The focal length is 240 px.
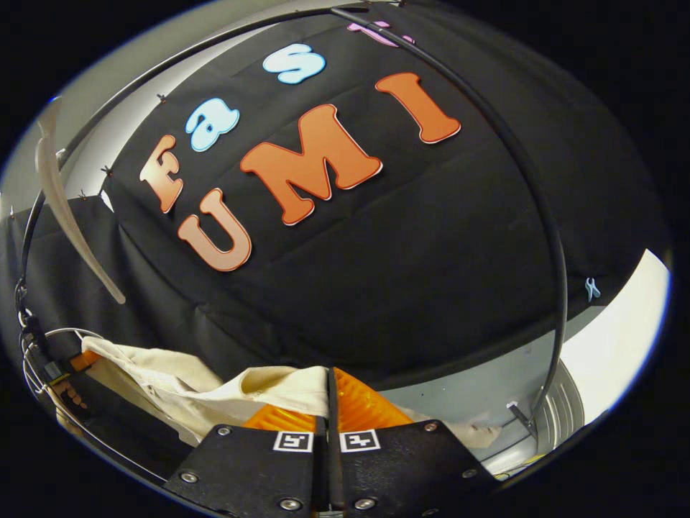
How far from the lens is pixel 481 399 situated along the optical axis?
0.773 m

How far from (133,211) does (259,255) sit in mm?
815

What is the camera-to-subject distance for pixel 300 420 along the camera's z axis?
7.9 cm

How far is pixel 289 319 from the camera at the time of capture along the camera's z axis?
0.936 metres

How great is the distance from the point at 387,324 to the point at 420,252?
0.360 meters

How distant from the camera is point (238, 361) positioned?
0.927 m

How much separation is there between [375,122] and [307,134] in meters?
0.213

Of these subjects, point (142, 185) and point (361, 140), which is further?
point (142, 185)

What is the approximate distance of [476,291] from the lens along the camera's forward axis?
2.559 ft

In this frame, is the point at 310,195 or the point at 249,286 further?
the point at 249,286

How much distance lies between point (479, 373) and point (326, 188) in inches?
47.68

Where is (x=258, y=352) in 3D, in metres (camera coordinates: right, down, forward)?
(-0.429, 0.541, 1.019)

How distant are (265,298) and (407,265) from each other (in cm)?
57.6

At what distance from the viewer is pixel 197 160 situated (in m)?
0.675

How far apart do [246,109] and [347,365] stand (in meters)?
1.330

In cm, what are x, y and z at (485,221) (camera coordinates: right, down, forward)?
(48.1, -14.3, 67.0)

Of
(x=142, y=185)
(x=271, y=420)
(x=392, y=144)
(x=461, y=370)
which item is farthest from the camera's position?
(x=461, y=370)

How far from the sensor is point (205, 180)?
703 mm

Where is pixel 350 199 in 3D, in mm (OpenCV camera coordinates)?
(19, -208, 693)

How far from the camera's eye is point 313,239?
76.3 centimetres

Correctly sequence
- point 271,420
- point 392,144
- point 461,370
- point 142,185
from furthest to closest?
1. point 461,370
2. point 142,185
3. point 392,144
4. point 271,420

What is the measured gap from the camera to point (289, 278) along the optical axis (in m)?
0.839
